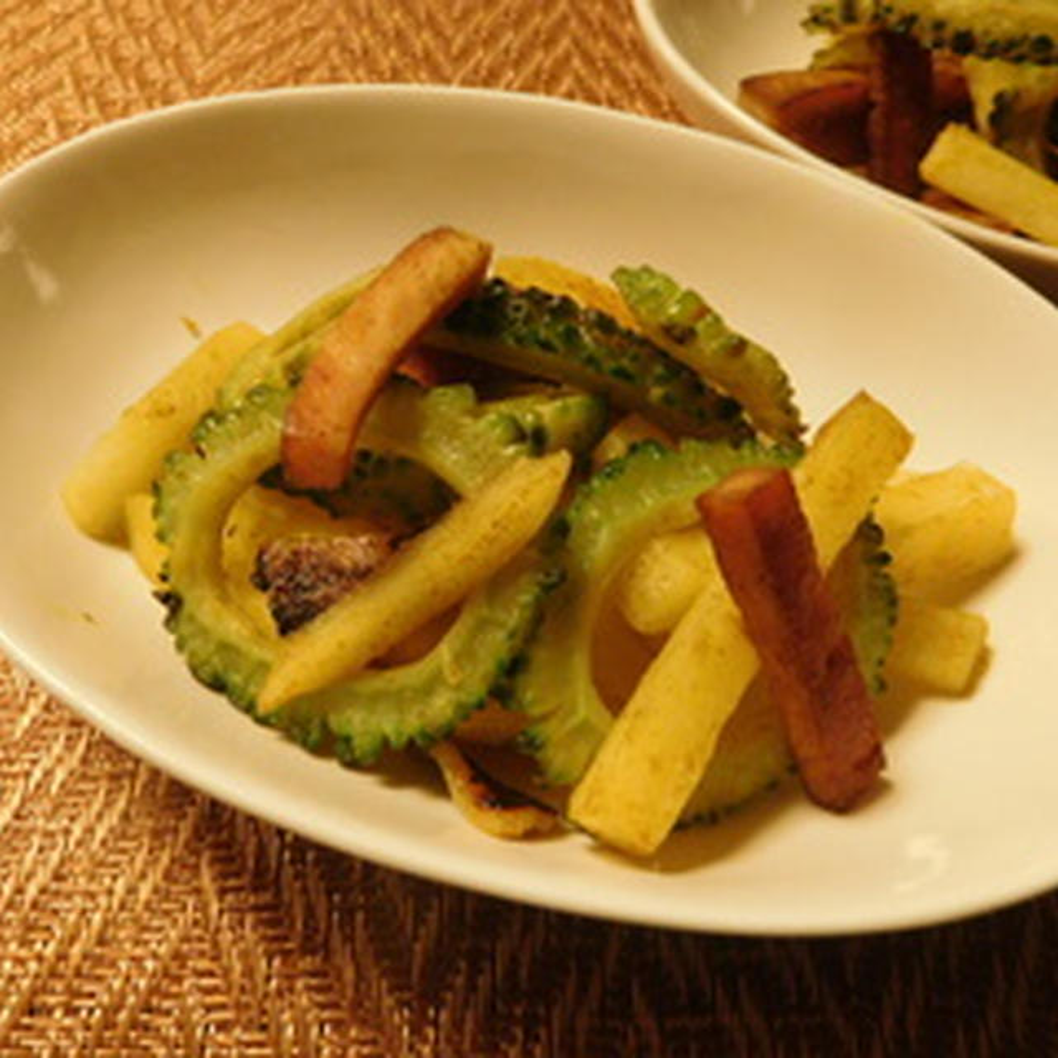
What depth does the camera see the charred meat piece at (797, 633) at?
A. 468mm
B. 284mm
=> B
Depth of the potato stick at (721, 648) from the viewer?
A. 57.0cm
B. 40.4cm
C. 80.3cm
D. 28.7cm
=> D
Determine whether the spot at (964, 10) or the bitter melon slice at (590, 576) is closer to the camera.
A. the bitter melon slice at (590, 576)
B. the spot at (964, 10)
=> A
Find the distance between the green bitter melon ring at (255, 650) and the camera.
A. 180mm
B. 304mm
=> B
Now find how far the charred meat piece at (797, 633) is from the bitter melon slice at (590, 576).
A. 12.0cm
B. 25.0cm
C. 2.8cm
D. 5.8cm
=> C
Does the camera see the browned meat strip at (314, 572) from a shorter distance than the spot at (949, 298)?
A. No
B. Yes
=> B
